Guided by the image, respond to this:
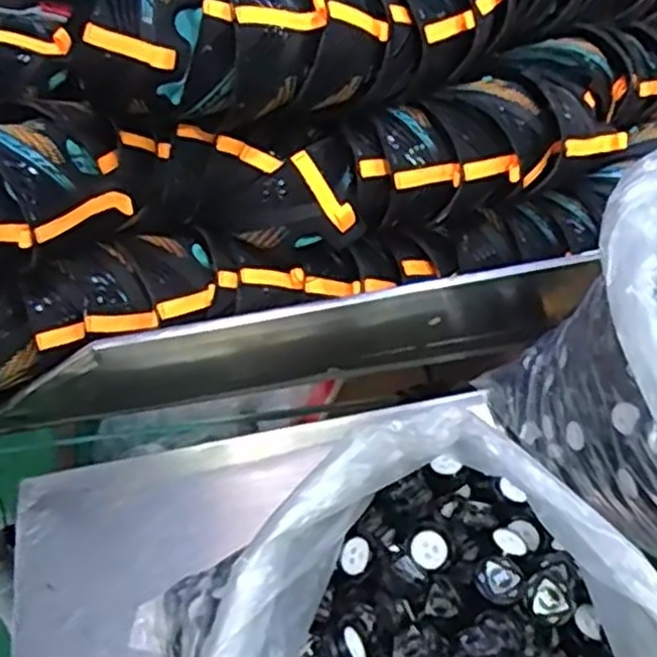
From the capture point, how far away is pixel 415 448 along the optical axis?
1.470 ft

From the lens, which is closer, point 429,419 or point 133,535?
point 429,419

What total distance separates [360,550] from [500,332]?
13.45 inches

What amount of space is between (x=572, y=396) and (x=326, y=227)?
0.218 meters

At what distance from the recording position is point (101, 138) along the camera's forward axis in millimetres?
626

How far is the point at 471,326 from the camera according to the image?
716mm

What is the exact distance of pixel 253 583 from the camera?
15.55 inches

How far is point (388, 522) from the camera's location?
0.470m

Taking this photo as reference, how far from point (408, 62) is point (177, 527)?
40.3 centimetres

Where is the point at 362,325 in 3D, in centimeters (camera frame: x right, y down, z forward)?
(2.8, -0.3, 64.8)

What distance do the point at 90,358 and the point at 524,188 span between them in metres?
0.379

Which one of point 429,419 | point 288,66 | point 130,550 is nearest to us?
point 429,419

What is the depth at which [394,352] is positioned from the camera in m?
0.707

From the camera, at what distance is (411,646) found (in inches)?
16.23

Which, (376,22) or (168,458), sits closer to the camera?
(376,22)

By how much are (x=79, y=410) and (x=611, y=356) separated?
430 mm

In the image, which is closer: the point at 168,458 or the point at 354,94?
the point at 354,94

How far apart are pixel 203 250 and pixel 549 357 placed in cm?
30.0

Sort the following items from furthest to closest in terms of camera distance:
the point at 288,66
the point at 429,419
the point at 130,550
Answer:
the point at 130,550
the point at 288,66
the point at 429,419

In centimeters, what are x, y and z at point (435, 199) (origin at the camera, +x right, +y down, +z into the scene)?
(8.8, -10.7, 61.8)

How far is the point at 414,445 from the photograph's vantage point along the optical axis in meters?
0.447

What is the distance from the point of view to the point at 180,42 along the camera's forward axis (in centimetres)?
53.5

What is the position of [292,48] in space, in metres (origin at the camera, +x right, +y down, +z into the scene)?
(-0.026, -0.203, 0.535)
